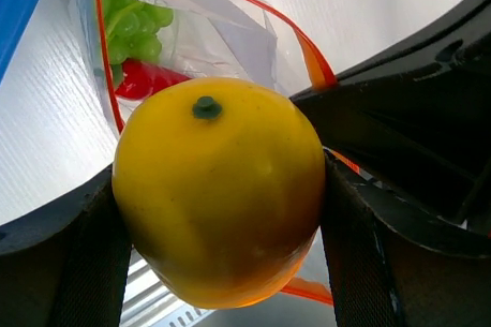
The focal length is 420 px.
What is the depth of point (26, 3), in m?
0.223
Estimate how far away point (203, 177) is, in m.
0.099
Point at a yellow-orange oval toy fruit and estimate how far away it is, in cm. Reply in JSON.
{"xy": [220, 171], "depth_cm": 9.9}
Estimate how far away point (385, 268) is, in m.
0.081
